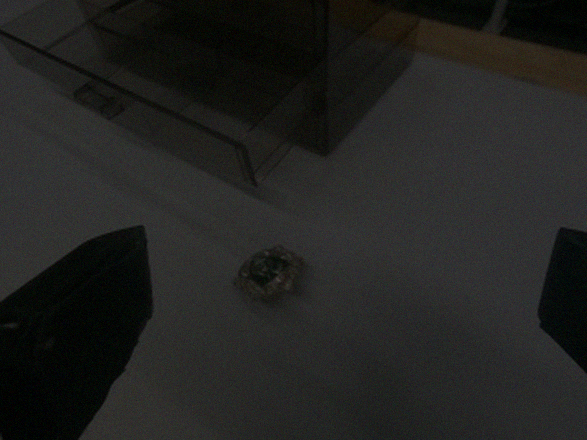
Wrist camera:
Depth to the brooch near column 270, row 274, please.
208 millimetres.
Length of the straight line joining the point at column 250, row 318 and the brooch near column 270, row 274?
24 millimetres.
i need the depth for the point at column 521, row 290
201 millimetres.
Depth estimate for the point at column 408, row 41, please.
299 millimetres.
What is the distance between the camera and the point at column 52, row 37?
304 millimetres.
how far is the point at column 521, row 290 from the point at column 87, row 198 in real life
262 millimetres.
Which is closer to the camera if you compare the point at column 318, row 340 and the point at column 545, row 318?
The point at column 545, row 318.
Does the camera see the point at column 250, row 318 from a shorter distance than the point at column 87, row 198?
Yes.
